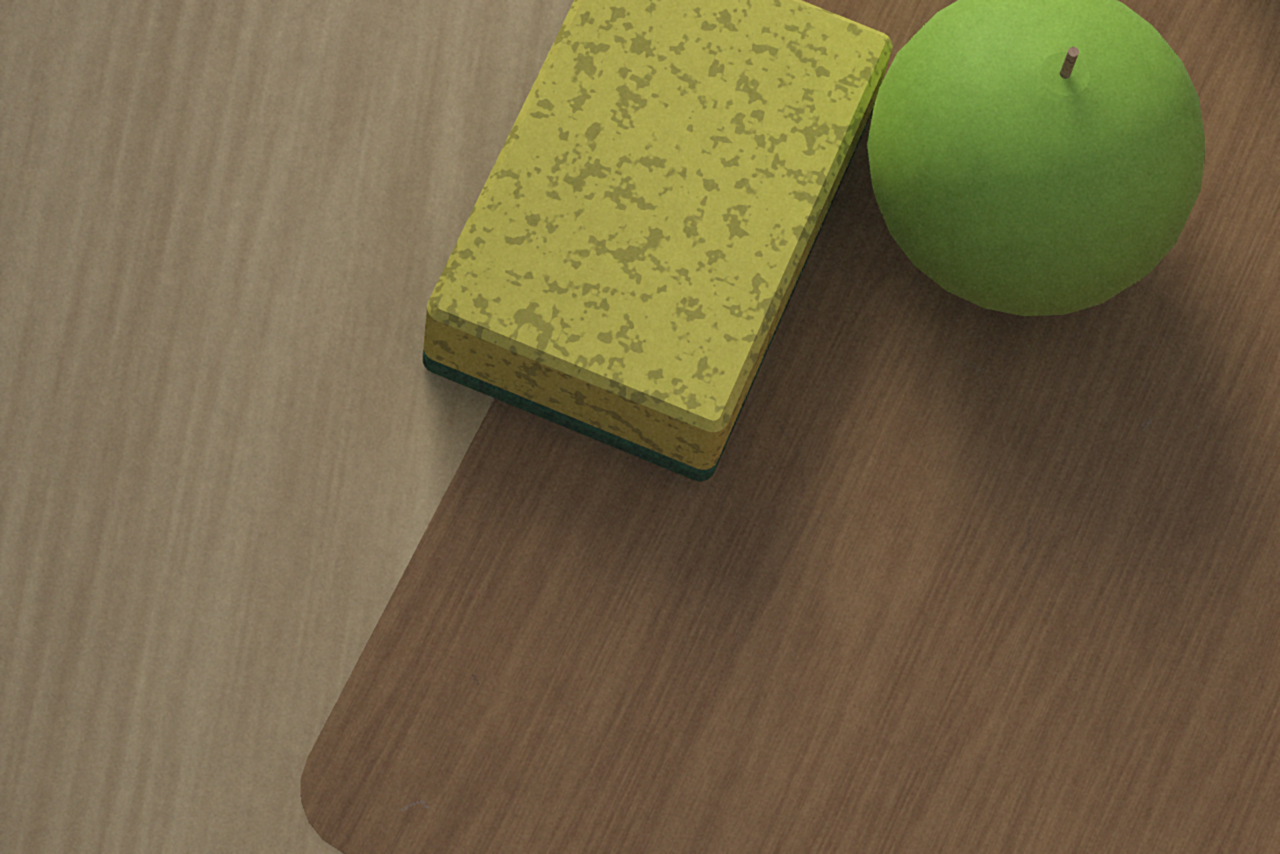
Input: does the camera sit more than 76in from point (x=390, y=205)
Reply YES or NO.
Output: NO.
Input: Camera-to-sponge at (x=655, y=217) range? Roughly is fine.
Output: About 35in.
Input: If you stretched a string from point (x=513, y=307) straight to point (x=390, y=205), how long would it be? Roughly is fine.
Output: About 2in.
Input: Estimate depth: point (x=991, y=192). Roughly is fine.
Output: About 34in.
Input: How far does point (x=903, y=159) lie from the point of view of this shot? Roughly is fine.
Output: About 35in.
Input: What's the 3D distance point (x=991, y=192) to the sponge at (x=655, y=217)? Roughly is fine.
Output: About 3in.
